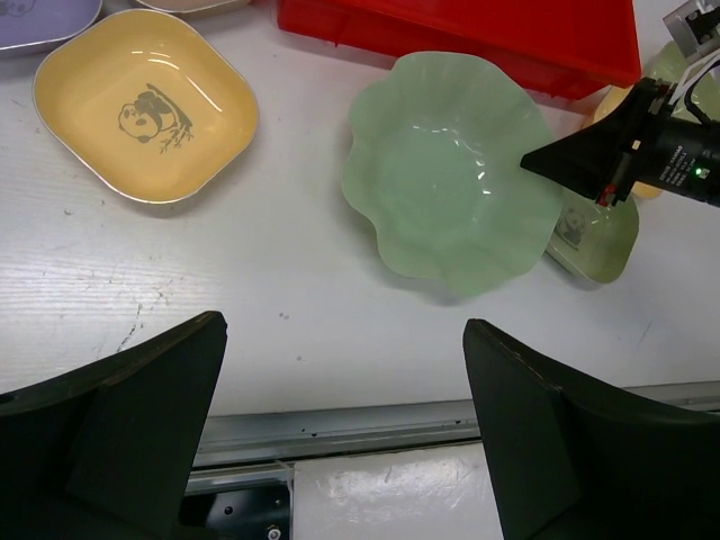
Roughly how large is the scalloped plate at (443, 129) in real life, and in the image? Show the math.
Physical span: about 22.6 cm
Opposite edges: (392, 71), (516, 276)
Apparent span = sqrt((516 - 392)^2 + (276 - 71)^2) = 240 px
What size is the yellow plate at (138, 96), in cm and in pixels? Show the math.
Physical span: about 13.9 cm
Opposite edges: (85, 164), (206, 43)
Apparent span = sqrt((206 - 85)^2 + (164 - 43)^2) = 171 px
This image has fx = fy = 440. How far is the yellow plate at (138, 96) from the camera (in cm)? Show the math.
Distance = focal length * physical span / apparent span = 440 * 13.9 / 171 = 35.8 cm
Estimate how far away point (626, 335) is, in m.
0.558
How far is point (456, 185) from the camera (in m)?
0.472
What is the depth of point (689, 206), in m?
0.644
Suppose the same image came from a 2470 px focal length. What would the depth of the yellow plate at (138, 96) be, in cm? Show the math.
Distance = focal length * physical span / apparent span = 2470 * 13.9 / 171 = 200.8 cm
